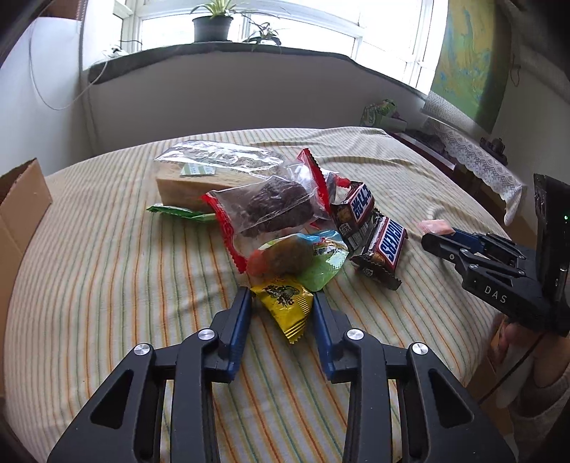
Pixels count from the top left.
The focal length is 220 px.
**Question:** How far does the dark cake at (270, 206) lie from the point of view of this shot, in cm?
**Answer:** 12.8 cm or so.

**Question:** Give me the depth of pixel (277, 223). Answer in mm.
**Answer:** I'd say 130 mm.

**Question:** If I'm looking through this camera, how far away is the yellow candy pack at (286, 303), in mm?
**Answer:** About 106 mm from the camera.

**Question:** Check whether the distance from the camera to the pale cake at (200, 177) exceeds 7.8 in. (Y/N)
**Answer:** N

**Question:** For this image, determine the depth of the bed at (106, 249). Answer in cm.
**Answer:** Somewhere near 13.0 cm.

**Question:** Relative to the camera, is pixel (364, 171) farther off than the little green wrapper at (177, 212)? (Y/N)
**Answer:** Y

